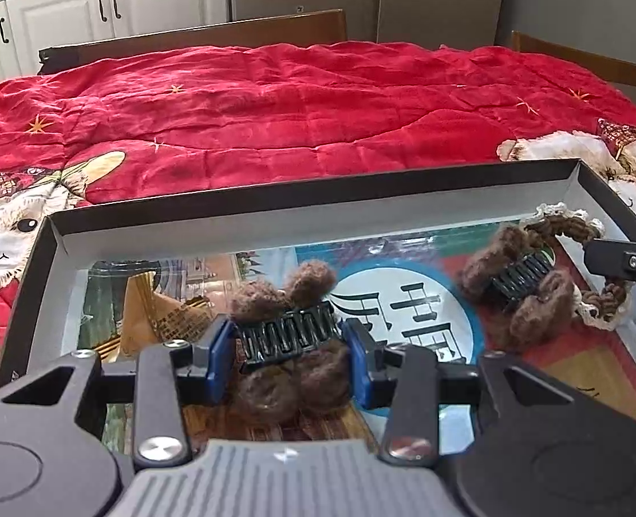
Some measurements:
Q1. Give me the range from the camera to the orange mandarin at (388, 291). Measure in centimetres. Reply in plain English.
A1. I can't find the orange mandarin in this picture.

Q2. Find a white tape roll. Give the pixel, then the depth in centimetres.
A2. I don't see any white tape roll in this image.

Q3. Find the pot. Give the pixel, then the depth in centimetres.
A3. No pot in view, so I can't say.

Q4. i need the depth for pixel (601, 11)
Measure in centimetres. Reply in plain English.
A4. Close to 85.2 cm.

Q5. Can you see a red quilted teddy-bear bedspread?
A5. Yep

